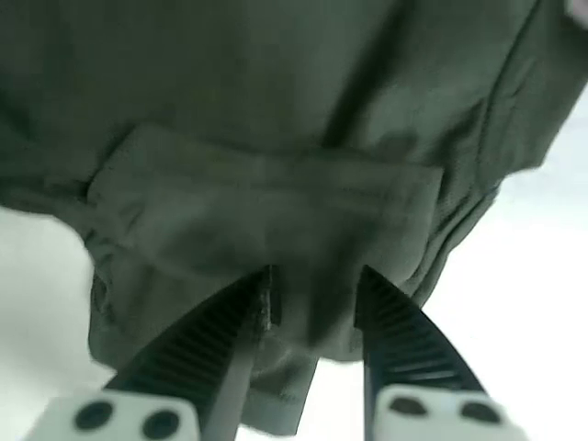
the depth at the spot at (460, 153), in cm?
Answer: 13.9 cm or so.
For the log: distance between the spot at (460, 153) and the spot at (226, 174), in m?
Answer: Looks like 0.082 m.
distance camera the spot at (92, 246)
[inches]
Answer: Estimated at 6.2 in.
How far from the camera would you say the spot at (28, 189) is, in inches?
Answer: Close to 6.3 in.
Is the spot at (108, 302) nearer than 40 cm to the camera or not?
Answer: yes
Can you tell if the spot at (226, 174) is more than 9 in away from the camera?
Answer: no
